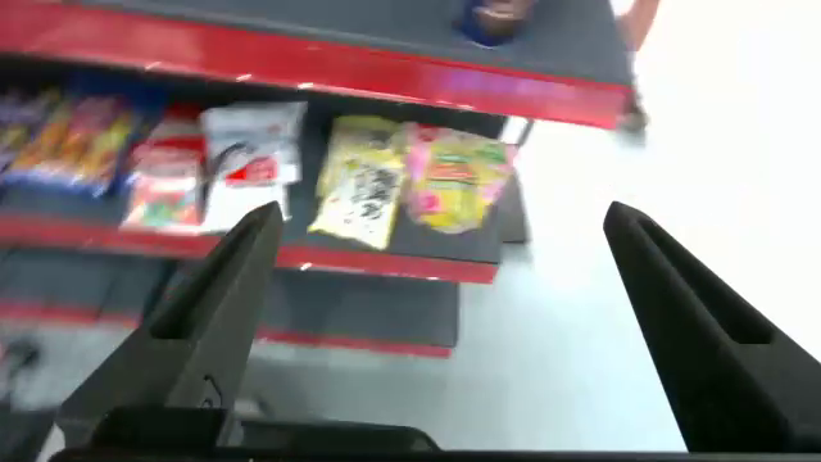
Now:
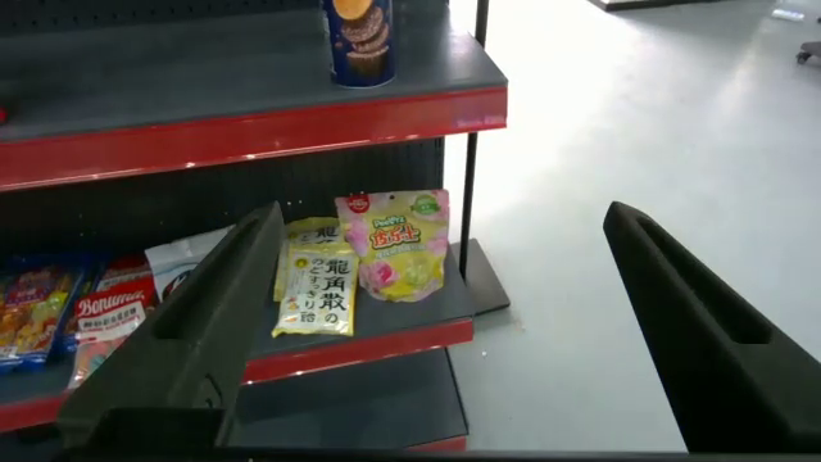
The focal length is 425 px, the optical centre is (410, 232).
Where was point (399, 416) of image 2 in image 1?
[400, 315]
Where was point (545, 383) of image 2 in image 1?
[538, 322]
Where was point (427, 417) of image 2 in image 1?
[424, 323]
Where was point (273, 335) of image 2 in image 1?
[309, 230]
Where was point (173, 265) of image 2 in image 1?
[230, 133]
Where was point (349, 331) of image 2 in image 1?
[381, 246]
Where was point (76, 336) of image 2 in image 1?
[132, 178]
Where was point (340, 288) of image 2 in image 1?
[383, 201]
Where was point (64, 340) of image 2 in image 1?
[122, 179]
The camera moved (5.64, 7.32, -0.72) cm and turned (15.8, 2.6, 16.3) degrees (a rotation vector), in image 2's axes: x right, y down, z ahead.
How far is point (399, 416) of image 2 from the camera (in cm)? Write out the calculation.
In image 1: (400, 315)
Lens distortion: small
With the camera's turn undone = (400, 315) rotated by (-15.8, -2.6, -16.3) degrees = (423, 448)
Disparity in y = 448 - 416 = 32 px
Pixels from centre = 448 - 232 = 216 px
Depth = (focal length · move down - pixels from centre · move ahead) / disparity = (425 · 7.32 - 216 · (-0.72)) / 32 = (3111 - (-155.52)) / 32 = 3266.52 / 32 = 102.1 cm
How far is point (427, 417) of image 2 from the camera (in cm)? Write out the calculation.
In image 1: (424, 323)
Lens distortion: small
With the camera's turn undone = (424, 323) rotated by (-15.8, -2.6, -16.3) degrees = (451, 449)
Disparity in y = 449 - 417 = 32 px
Pixels from centre = 449 - 232 = 217 px
Depth = (focal length · move down - pixels from centre · move ahead) / disparity = (425 · 7.32 - 217 · (-0.72)) / 32 = (3111 - (-156.24)) / 32 = 3267.24 / 32 = 102.1 cm
